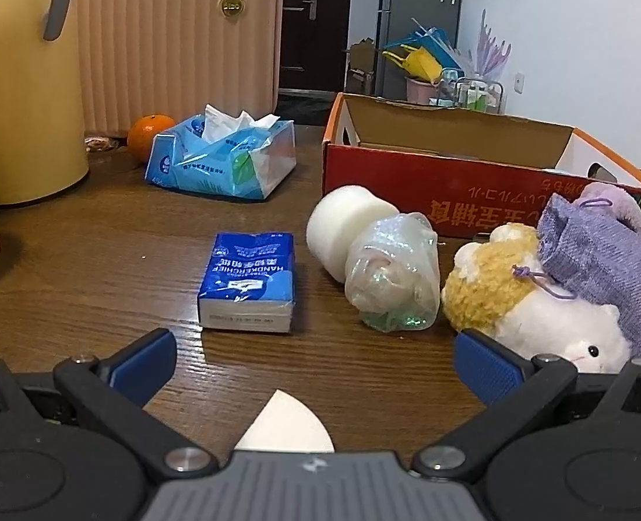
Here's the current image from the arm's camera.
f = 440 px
Query: Compute the norm of the vector from the blue tissue pack at [248, 282] to the spot at pixel [567, 109]. Answer in cm. A rough figure will do.
Result: roughly 149 cm
Query: Could you estimate how far the purple knitted pouch is from the camera (cm)? A rough figure will do.
Result: roughly 21 cm
Query: Give the pixel coordinates of a white fluffy toy animal.
Result: [560, 325]
Query: Please compute the straight-line distance between the spot at pixel [380, 74] and the brown wooden worktop at [85, 231]. Answer in cm. A rough figure will do.
Result: roughly 292 cm
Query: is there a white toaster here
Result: nope
Query: Distance of the spot at pixel [271, 408] from the lens (cm)? A rough figure will do.
Result: roughly 18 cm
